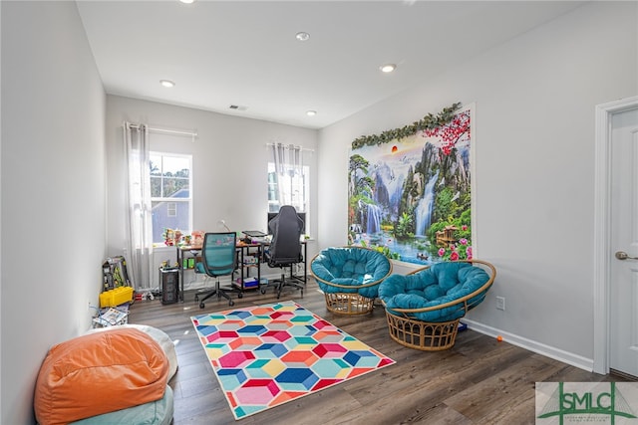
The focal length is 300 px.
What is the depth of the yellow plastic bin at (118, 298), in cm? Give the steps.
Opposite edges: (98, 302), (133, 292)
Physical size ≈ 42.8 cm
Size in the image = √((133 - 98)² + (302 - 292)²) = 36 px
Distance = focal length · physical size / size in the image = 300 · 42.8 / 36 = 356.7 cm
